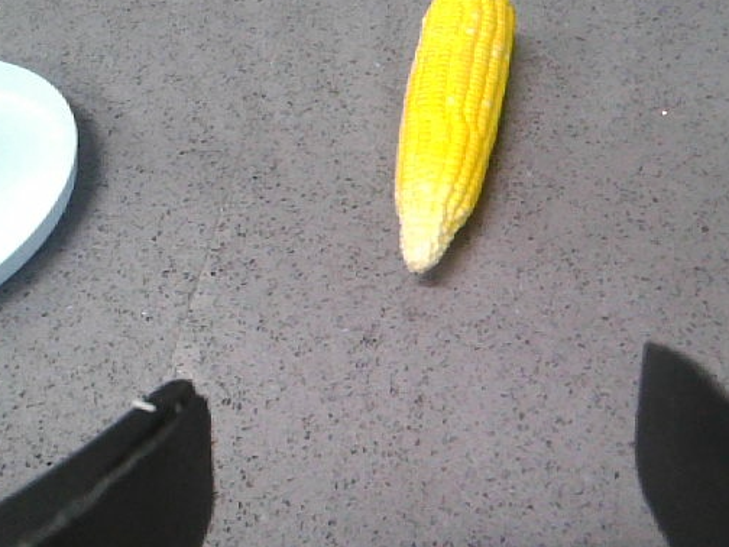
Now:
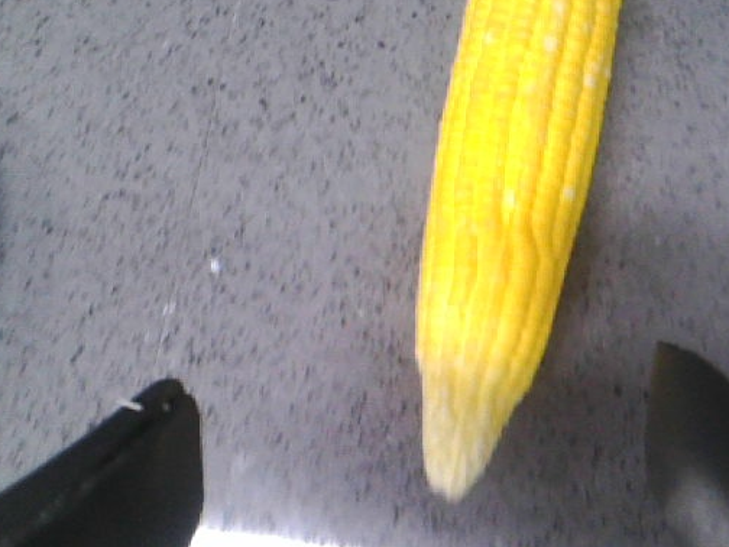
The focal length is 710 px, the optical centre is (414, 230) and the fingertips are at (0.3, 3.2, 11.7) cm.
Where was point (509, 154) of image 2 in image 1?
[448, 80]
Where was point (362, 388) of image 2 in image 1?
[358, 245]
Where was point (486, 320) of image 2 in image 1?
[438, 159]
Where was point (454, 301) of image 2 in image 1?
[418, 152]
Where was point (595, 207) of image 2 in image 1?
[509, 146]
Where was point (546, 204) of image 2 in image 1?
[472, 104]
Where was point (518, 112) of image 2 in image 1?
[453, 61]
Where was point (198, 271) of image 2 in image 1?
[245, 188]
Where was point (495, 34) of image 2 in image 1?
[438, 31]
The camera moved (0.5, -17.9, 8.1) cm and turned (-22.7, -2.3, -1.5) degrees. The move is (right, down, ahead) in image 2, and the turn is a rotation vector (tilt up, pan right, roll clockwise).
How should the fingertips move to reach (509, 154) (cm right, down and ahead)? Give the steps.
Match in image 1: (448, 80)
Lens distortion: small
With the camera's turn undone = (448, 80) rotated by (22.7, 2.3, 1.5) degrees = (495, -260)
Shift in y = -260 - 154 = -414 px
Pixels from centre = -260 - 230 = -490 px
Depth = (focal length * move down - pixels from centre * move ahead) / shift = (710 * (-17.9) - (-490) * 8.1) / (-414) = (-12709 - (-3969)) / (-414) = -8740 / (-414) = 21.1 cm
Right of the camera = (x - centre x) * depth / focal length = (509 - 414) * 21.1 / 710 = 2.8 cm
Down from the camera = (y - centre y) * depth / focal length = (154 - 230) * 21.1 / 710 = -2.3 cm
Offset = (right, down, depth) - fingertips = (2.8, -2.3, 21.1) - (0.3, 3.2, 11.7) = (2.5, -5.5, 9.4) cm
Is that point where the fingertips would close? no
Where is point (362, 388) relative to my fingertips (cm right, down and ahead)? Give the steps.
Match in image 1: (358, 245)
Lens distortion: small
With the camera's turn undone = (358, 245) rotated by (22.7, 2.3, 1.5) degrees = (387, -50)
Shift in y = -50 - 388 = -438 px
Pixels from centre = -50 - 230 = -280 px
Depth = (focal length * move down - pixels from centre * move ahead) / shift = (710 * (-17.9) - (-280) * 8.1) / (-438) = (-12709 - (-2268)) / (-438) = -10441 / (-438) = 23.8 cm
Right of the camera = (x - centre x) * depth / focal length = (362 - 414) * 23.8 / 710 = -1.7 cm
Down from the camera = (y - centre y) * depth / focal length = (388 - 230) * 23.8 / 710 = 5.3 cm
Offset = (right, down, depth) - fingertips = (-1.7, 5.3, 23.8) - (0.3, 3.2, 11.7) = (-2.0, 2.1, 12.1) cm
Is that point where the fingertips would close? no
